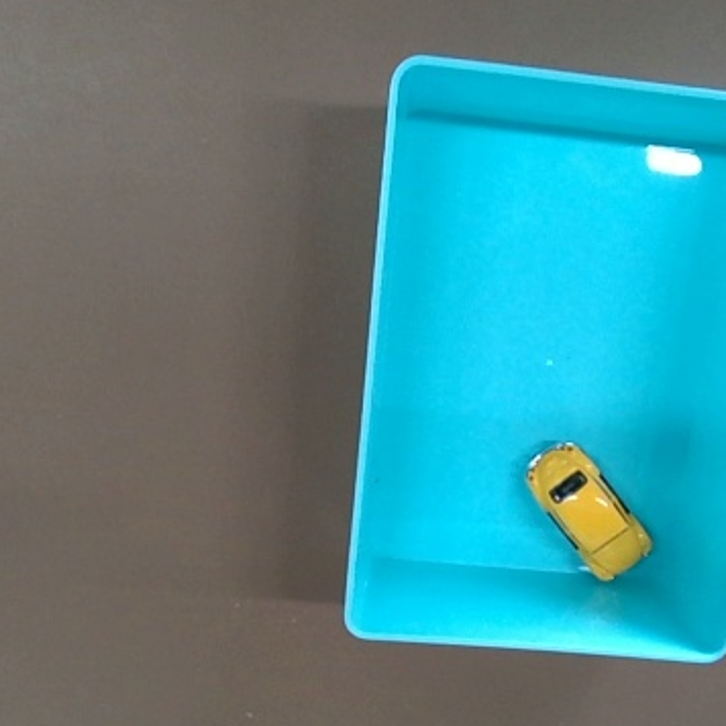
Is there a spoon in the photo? No, there isn't one.
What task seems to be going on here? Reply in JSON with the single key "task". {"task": "putting a toy into a bin or taking it out"}
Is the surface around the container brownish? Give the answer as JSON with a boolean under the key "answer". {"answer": true}
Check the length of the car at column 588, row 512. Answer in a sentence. From one end to the other, the car at column 588, row 512 is roughly 10.4 centimeters.
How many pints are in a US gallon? 8 pints
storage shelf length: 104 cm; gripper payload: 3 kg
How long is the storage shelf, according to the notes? 104 cm
